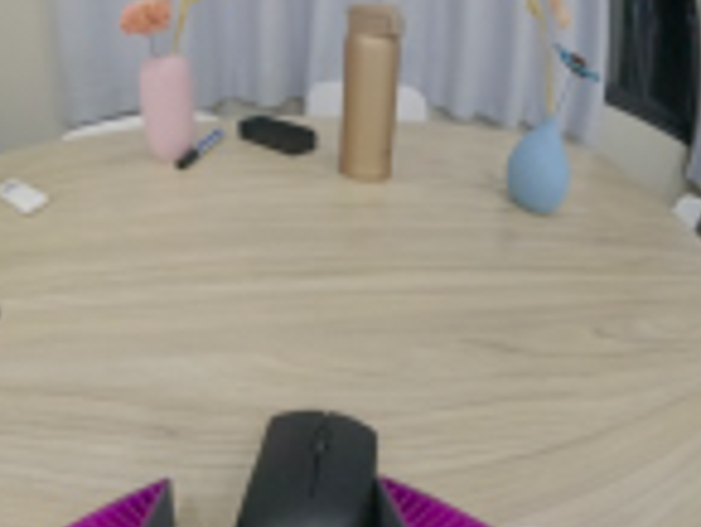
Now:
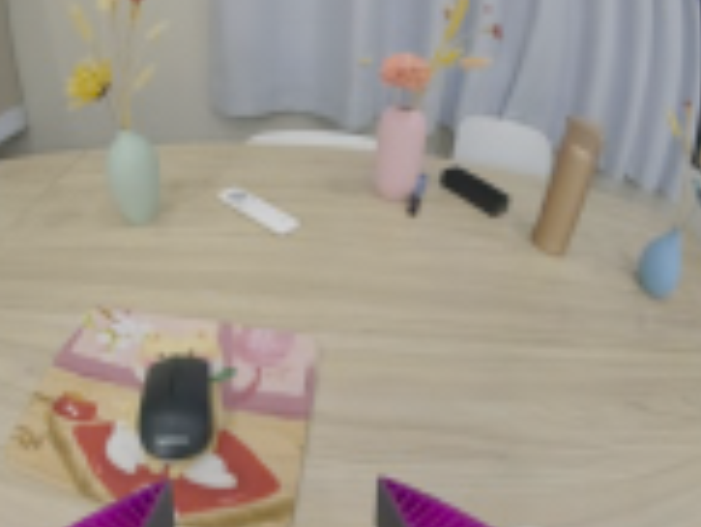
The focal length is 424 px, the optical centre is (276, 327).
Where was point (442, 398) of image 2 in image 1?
[109, 354]
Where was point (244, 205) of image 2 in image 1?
[10, 193]
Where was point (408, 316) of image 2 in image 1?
[114, 267]
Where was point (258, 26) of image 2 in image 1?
[92, 30]
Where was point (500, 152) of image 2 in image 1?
hidden
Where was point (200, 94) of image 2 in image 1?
[49, 108]
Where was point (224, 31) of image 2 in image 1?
[61, 41]
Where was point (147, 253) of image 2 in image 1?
out of view
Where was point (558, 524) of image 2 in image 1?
out of view
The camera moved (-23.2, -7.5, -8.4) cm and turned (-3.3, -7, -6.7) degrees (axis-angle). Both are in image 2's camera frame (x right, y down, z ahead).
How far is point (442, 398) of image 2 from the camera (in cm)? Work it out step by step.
In image 1: (109, 354)
Lens distortion: too large to triangulate
Depth by eye: about 36.5 cm
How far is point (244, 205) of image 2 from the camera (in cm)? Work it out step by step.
In image 1: (10, 193)
Lens distortion: too large to triangulate
Depth by eye: about 58.3 cm
